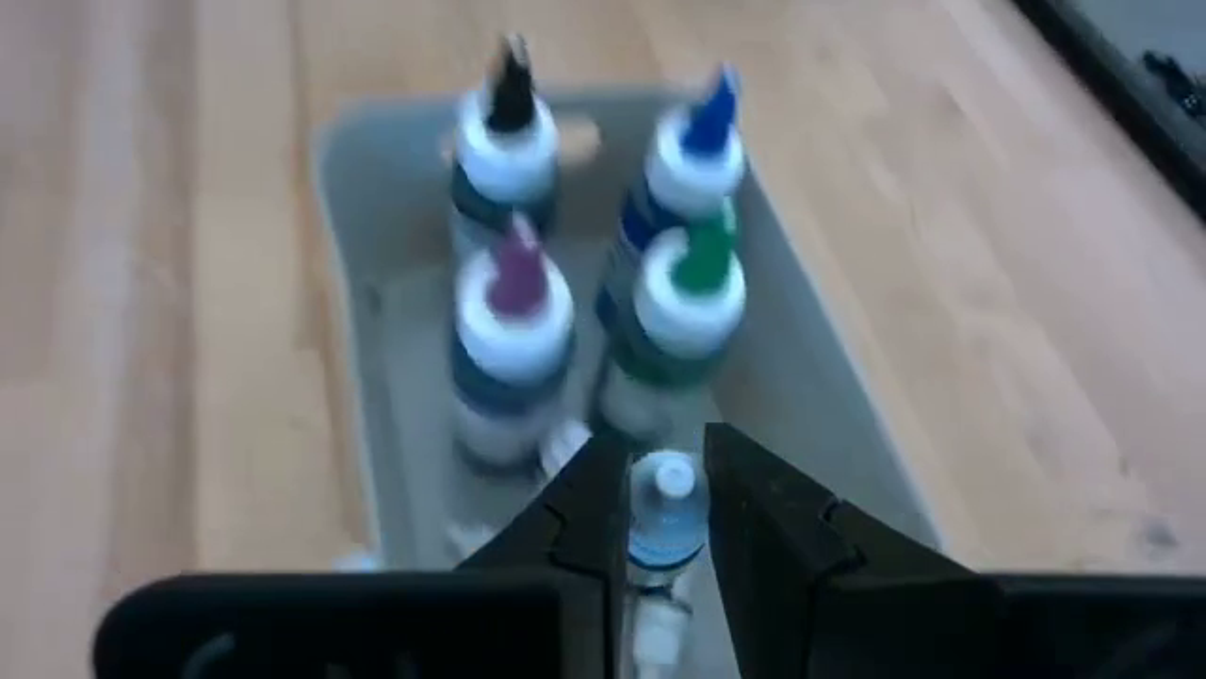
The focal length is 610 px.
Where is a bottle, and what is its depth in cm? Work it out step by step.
Location: (504, 170)
Opposite edges: (456, 149), (556, 149)
Span in pixels = 556 − 456 = 100 px
Physical span ≈ 2.7 cm
Distance from the camera = focal length × physical span ÷ span in pixels = 610 × 2.7 ÷ 100 = 16.5 cm
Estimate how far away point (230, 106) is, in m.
0.281
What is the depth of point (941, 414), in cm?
26.8
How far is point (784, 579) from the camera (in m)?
0.067
